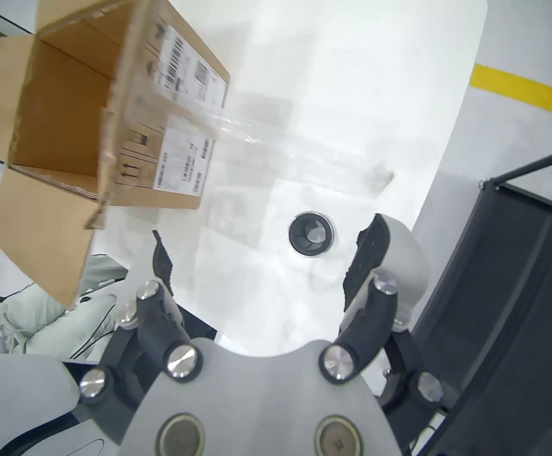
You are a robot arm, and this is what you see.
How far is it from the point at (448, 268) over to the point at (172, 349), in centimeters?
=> approx 90.9cm
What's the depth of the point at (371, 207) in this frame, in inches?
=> Around 10.4in.
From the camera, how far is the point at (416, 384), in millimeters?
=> Its depth is about 60mm.
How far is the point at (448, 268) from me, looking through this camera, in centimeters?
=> That's 67.0cm.
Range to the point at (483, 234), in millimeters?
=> Maybe 628mm.
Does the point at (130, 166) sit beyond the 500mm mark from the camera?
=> no
